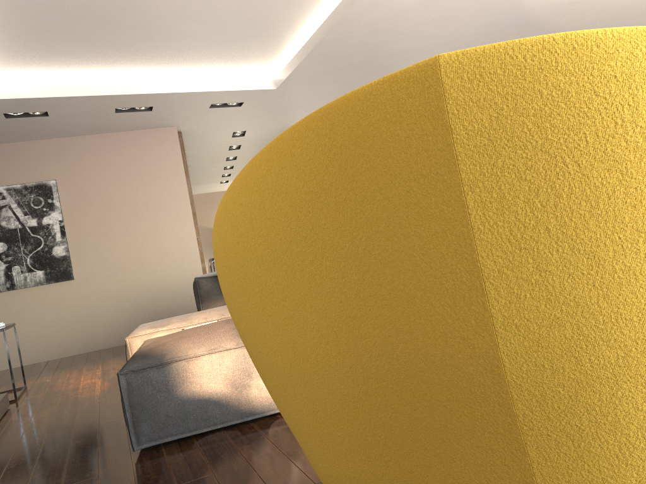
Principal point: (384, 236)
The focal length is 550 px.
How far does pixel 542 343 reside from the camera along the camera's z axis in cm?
78

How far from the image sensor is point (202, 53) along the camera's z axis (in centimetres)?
511

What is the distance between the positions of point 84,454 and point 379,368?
7.63ft

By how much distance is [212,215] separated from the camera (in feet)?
45.5

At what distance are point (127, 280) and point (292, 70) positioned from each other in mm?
3232

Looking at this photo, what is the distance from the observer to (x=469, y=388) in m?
0.84

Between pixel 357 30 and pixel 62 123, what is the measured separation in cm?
343

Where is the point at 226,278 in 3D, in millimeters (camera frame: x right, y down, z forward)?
(-324, 86, 1138)

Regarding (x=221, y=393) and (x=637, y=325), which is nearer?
(x=637, y=325)

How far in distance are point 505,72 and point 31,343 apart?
23.1ft

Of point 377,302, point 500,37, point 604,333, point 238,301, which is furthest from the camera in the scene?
point 500,37

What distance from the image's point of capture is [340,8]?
14.3 ft

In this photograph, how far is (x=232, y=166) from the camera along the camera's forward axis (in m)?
10.8

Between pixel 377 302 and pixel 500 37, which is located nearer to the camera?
pixel 377 302

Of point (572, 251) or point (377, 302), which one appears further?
point (377, 302)

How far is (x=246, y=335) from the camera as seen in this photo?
1170mm

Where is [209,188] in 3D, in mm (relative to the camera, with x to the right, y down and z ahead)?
(-4130, -1133, 13156)

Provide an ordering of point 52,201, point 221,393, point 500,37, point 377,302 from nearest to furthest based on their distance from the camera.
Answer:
point 377,302 < point 221,393 < point 500,37 < point 52,201

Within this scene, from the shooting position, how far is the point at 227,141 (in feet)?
26.9

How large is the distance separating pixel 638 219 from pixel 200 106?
19.9ft

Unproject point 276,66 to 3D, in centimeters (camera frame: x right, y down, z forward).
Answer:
(-113, -179, 582)

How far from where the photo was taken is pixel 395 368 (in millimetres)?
887

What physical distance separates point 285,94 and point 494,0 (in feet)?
8.73
